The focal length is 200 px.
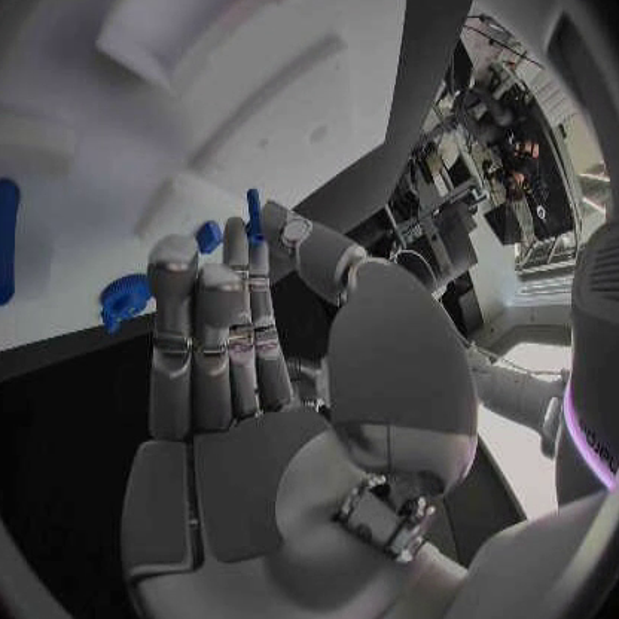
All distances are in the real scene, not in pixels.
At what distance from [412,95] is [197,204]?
0.236 meters

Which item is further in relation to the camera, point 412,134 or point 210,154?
point 412,134

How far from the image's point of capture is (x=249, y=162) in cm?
12.8

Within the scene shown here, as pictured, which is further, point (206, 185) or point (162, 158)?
point (206, 185)

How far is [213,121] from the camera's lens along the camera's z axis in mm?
84

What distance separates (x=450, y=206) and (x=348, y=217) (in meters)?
1.187

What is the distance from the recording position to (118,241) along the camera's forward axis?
0.343ft

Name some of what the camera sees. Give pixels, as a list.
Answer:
- small blue peg (253,210)

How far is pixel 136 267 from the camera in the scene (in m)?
0.145

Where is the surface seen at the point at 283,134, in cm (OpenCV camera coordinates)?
(-1.7, -10.0, 12.0)

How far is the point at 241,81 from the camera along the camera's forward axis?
0.234 feet

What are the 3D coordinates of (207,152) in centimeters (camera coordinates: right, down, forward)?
(-6.4, -7.9, 10.0)

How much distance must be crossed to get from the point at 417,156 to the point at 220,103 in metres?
1.442

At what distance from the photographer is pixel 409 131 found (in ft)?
0.725

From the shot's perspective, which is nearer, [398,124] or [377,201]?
[398,124]

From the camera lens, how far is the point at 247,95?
0.081m

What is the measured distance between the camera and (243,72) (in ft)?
0.221

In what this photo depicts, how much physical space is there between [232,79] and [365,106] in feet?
0.403
